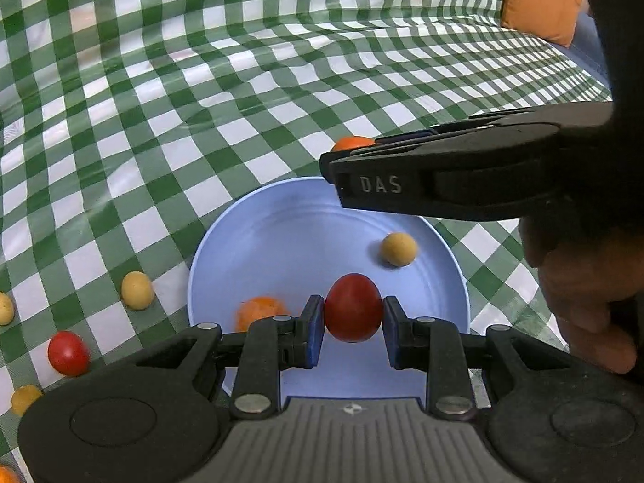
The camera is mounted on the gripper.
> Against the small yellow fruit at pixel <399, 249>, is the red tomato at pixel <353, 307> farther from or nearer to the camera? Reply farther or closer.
closer
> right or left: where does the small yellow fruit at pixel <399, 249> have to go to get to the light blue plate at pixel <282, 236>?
left
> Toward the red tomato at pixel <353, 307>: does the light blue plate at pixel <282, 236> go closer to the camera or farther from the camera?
closer
